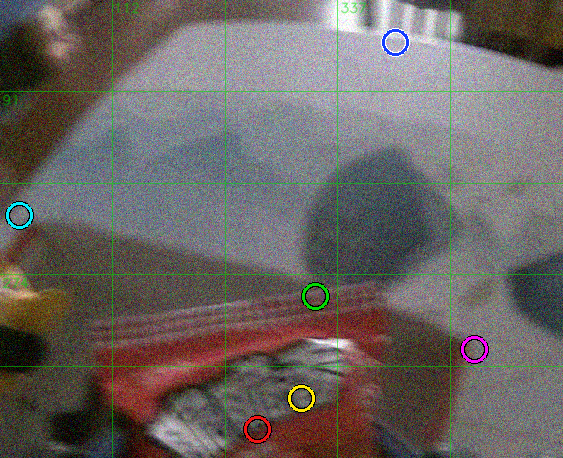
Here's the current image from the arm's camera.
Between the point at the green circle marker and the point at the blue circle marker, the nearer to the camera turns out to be the point at the green circle marker.
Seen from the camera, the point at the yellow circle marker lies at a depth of 115 millimeters.
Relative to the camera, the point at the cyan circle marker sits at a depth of 448 millimeters.
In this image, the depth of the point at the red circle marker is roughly 111 millimeters.
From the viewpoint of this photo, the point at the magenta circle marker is 315 millimeters away.
